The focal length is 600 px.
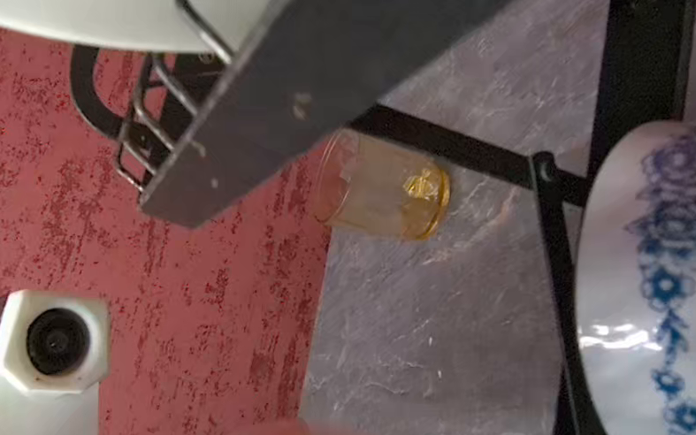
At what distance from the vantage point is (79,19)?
0.088 metres

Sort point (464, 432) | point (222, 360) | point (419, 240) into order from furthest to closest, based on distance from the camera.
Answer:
point (222, 360) → point (419, 240) → point (464, 432)

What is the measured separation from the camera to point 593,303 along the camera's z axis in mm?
181

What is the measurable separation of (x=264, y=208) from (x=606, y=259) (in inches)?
23.01

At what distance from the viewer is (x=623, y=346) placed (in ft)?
0.578

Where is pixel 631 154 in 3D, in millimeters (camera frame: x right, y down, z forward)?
(86, -18, 196)

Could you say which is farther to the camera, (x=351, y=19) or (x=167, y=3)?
(x=167, y=3)

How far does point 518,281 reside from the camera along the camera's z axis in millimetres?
401

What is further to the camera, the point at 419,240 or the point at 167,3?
the point at 419,240

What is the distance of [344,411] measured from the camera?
560 mm

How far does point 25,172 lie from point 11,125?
5.1cm

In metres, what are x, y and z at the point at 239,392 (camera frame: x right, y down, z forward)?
(-0.130, 0.192, 0.680)

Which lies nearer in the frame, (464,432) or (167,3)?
(167,3)

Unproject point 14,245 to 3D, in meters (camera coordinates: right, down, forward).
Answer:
(-0.354, 0.028, 0.596)

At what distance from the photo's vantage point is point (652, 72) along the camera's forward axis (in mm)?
291

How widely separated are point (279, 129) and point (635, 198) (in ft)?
0.437

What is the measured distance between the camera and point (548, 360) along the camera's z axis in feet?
1.175

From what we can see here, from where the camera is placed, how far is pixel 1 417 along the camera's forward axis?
17.8cm

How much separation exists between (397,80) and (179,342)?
0.639 m

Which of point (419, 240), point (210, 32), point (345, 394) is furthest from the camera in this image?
point (345, 394)

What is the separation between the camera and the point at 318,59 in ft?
0.226

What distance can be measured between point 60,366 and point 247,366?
0.511m

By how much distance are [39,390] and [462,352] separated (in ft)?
1.007
